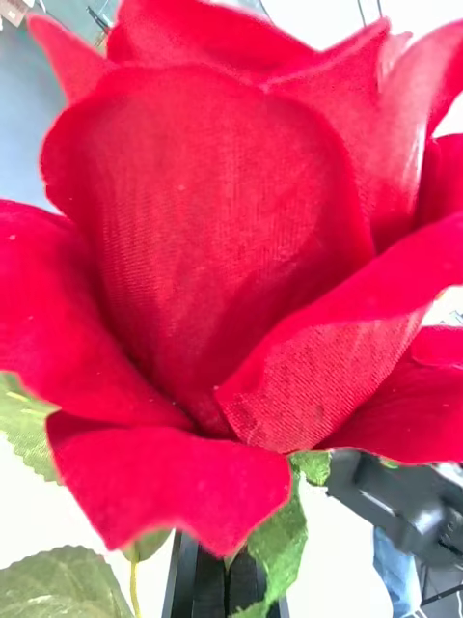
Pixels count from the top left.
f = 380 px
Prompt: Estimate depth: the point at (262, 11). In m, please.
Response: 5.07 meters.

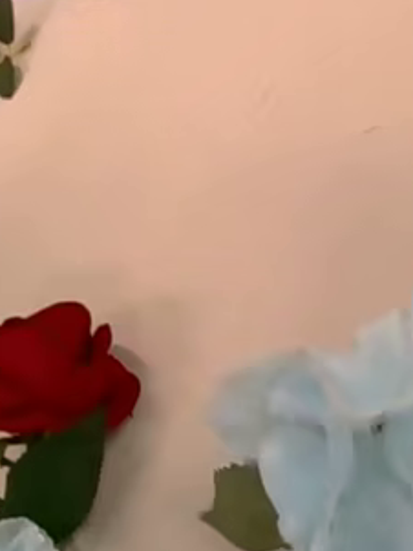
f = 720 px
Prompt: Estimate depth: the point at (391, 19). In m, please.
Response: 0.38 meters.

